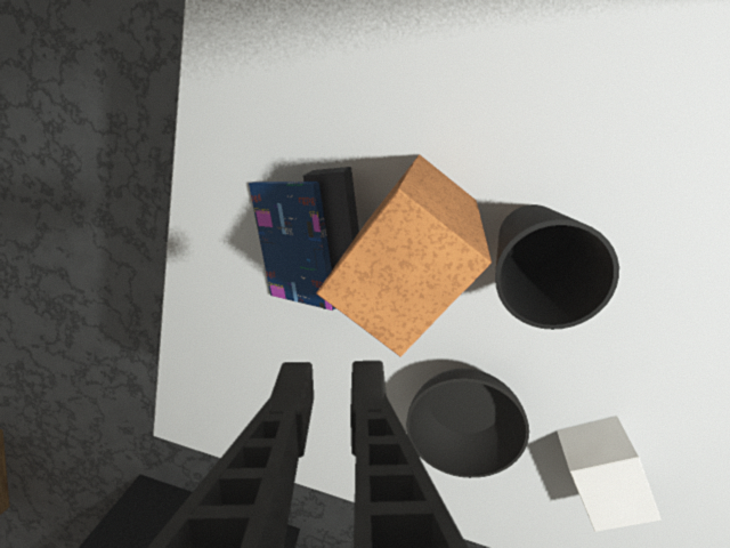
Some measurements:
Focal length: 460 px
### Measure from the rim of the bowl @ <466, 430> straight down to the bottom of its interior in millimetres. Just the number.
36

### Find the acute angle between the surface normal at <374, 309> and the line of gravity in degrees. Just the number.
0

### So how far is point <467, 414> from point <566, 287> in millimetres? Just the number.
160

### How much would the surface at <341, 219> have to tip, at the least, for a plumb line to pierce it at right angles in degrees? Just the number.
0

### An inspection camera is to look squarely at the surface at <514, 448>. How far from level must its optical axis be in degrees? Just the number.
10

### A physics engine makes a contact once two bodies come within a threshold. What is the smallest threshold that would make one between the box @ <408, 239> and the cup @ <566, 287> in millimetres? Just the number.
17

